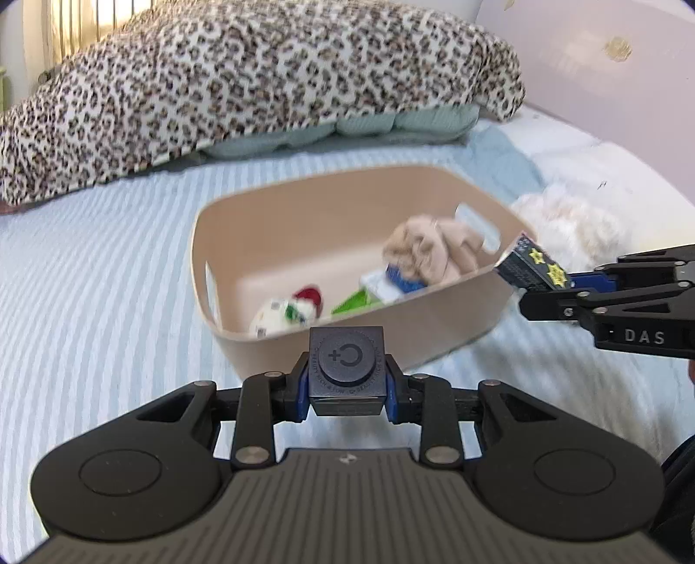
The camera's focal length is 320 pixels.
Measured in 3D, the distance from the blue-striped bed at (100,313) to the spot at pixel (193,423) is thirty-six centimetres.
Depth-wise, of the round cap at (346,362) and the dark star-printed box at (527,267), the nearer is the round cap.
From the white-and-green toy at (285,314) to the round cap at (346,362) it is seventeen centimetres.
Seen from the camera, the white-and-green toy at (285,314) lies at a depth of twenty-eight centimetres.
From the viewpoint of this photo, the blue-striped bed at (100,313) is thirty-one centimetres away.
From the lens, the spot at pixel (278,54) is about fifty-one centimetres away.
